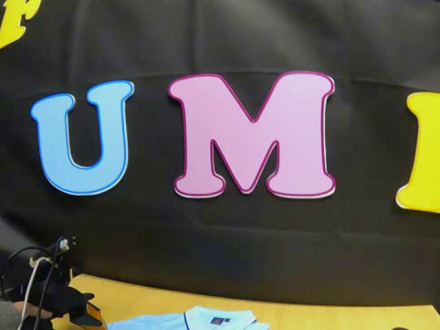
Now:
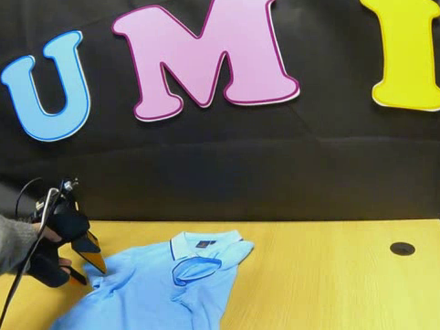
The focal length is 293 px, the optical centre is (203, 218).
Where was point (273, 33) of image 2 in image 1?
[323, 128]
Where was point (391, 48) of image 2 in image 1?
[422, 153]
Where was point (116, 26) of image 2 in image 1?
[172, 89]
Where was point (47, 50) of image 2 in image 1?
[91, 94]
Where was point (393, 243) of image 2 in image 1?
[393, 328]
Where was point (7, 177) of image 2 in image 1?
[12, 216]
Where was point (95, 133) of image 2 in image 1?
[125, 196]
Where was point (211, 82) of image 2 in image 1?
[257, 170]
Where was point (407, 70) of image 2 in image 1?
[431, 175]
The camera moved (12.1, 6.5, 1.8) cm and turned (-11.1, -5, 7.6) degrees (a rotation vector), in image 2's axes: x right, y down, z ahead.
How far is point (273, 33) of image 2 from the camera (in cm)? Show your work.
Match in image 1: (323, 128)
Lens distortion: too large to triangulate
Depth ≈ 44.6 cm
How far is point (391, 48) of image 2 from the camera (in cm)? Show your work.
Match in image 1: (422, 153)
Lens distortion: too large to triangulate
Depth ≈ 38.9 cm
